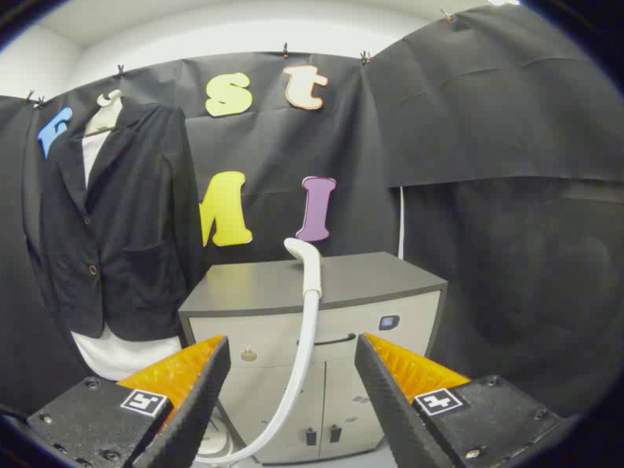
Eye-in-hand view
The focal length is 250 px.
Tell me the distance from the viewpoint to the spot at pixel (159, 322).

431mm

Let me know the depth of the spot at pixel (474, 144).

579mm

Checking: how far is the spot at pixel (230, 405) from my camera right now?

430mm

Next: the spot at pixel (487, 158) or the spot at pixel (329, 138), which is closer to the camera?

the spot at pixel (487, 158)

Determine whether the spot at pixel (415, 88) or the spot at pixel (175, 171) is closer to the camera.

the spot at pixel (175, 171)

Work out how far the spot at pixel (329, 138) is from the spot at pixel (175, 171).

702mm

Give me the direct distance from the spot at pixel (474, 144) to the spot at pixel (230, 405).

1018mm

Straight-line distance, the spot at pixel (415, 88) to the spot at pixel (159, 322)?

1134mm

